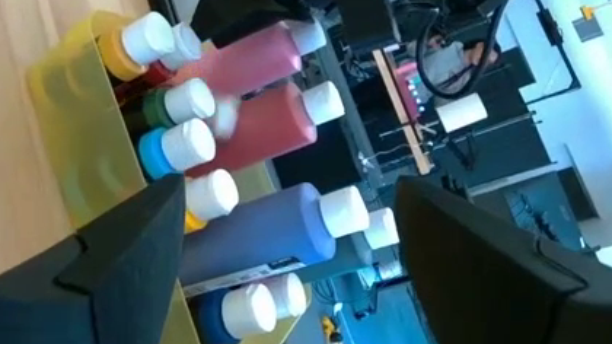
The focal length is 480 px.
Determine the physical width of the white cap at pixel (x=346, y=217). A rough figure will do.

About 3 cm, judging by the image.

Find the distance between the white cap at pixel (x=346, y=217) and the camera. A rough figure will do.

That's 29 cm.

